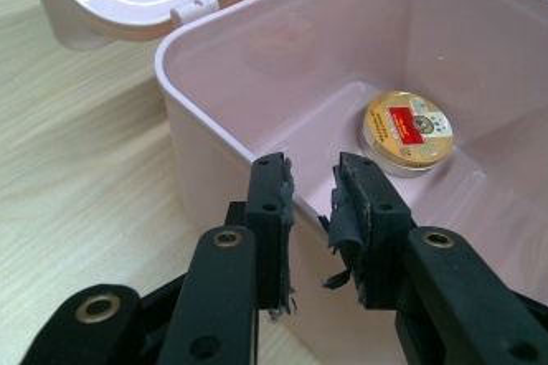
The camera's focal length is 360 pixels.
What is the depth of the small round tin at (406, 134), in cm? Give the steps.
Physical span ≈ 6.5 cm
Edge pixels: (370, 105), (438, 161)
Span in pixels = √((438 - 370)² + (161 - 105)²) = 88 px
Distance = focal length · physical span / span in pixels = 360 · 6.5 / 88 = 26.6 cm
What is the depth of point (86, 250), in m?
0.213
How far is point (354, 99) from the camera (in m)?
0.312
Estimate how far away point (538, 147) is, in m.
0.246
